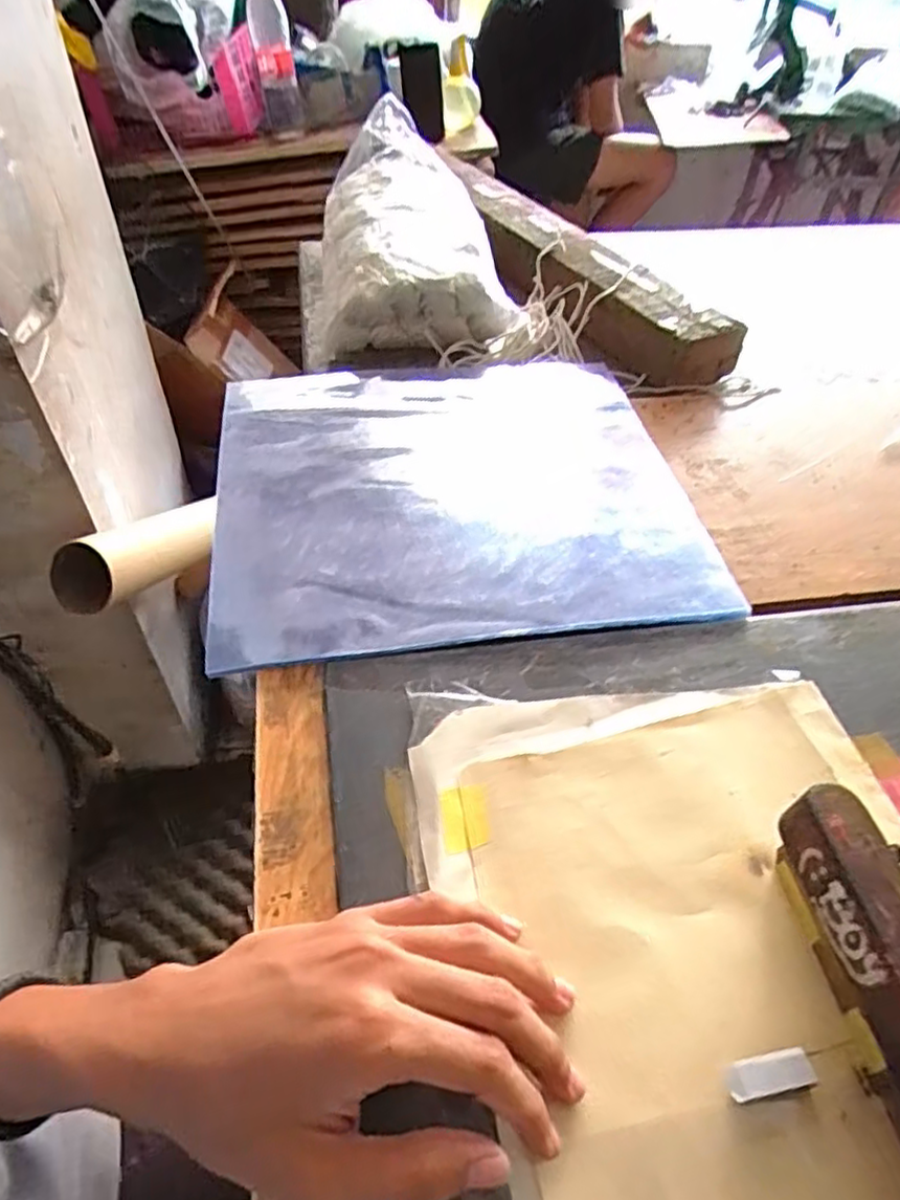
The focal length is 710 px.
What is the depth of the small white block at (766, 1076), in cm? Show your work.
Opposite edges: (727, 1086), (812, 1065)
Real size: about 3.3 cm
Size in pixels = sqrt((812 - 727)^2 + (1086 - 1065)^2) = 88 px
Depth = focal length * real size / size in pixels = 710 * 3.3 / 88 = 26.6 cm
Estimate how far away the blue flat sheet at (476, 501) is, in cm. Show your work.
Opposite edges: (203, 655), (745, 597)
Real size: about 37.0 cm
Size in pixels = sqrt((745 - 203)^2 + (655 - 597)^2) = 545 px
Depth = focal length * real size / size in pixels = 710 * 37.0 / 545 = 48.2 cm
